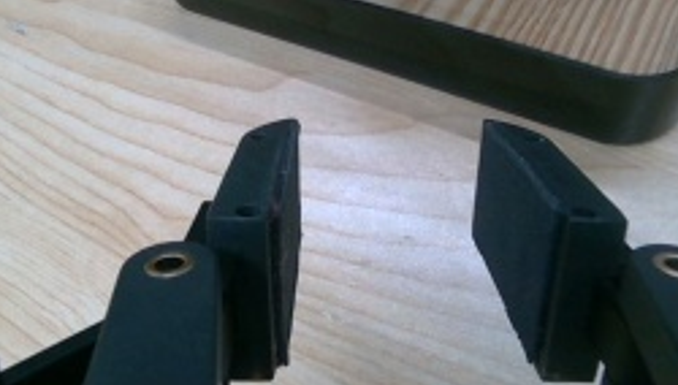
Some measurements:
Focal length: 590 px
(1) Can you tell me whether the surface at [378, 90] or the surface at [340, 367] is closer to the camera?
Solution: The surface at [340, 367]
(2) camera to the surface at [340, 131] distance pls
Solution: 18.7 cm
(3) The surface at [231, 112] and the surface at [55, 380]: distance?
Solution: 14.3 cm
